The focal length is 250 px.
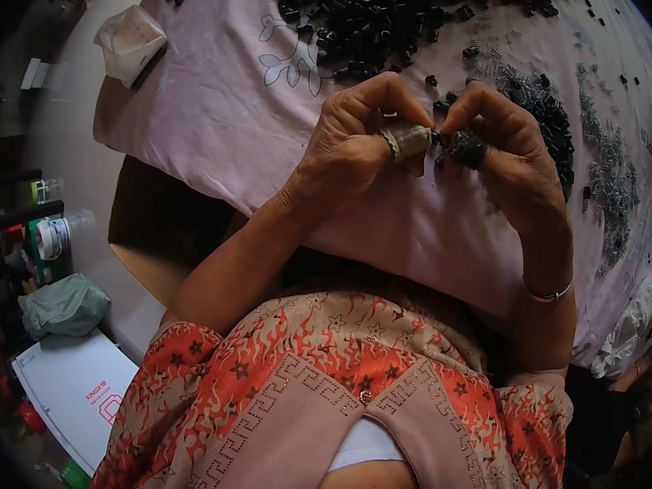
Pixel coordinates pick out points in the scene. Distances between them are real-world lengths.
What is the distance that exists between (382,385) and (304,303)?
0.093 m

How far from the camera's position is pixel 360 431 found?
5.27 inches

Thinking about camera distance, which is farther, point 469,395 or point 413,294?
point 413,294

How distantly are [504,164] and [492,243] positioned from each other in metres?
0.116

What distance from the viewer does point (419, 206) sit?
216mm

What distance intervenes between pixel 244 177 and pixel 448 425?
0.281 m

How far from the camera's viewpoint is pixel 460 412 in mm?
144

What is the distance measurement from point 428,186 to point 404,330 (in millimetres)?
135

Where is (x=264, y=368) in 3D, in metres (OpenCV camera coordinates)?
(-0.045, 0.090, 0.163)

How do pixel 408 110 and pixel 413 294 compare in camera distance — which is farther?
pixel 413 294

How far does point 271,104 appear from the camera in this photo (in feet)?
0.694

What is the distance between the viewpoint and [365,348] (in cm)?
17.8

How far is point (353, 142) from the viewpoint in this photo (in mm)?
148

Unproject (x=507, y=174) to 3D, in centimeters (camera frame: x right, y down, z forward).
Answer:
(11.3, -4.3, 12.2)

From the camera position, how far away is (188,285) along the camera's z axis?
22.9cm

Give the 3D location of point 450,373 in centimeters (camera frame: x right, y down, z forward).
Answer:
(10.6, 11.1, 17.4)

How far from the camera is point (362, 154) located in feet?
0.478

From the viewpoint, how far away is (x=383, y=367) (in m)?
0.166

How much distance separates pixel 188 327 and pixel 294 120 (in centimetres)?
21.4

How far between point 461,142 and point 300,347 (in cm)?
19.1
